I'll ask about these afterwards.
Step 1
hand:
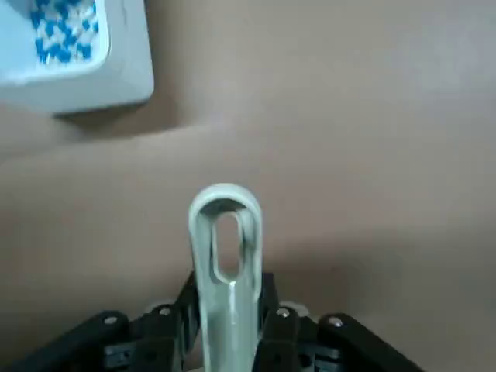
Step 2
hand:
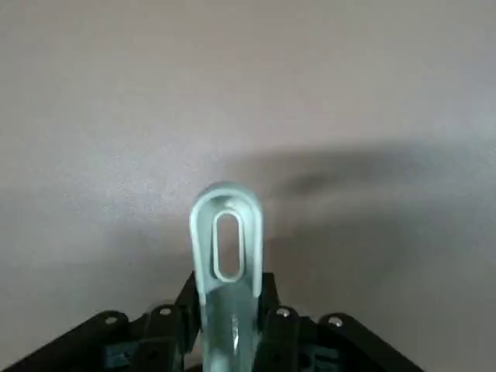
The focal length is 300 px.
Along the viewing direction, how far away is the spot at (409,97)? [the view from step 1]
approximately 33.5 cm

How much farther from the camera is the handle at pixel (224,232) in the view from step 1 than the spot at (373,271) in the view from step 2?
12.4 cm

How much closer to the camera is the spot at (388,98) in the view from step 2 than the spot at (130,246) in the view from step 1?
13.5 cm

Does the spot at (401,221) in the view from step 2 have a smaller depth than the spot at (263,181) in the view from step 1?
yes

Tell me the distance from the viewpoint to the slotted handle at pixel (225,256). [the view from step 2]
approximately 22.5 cm

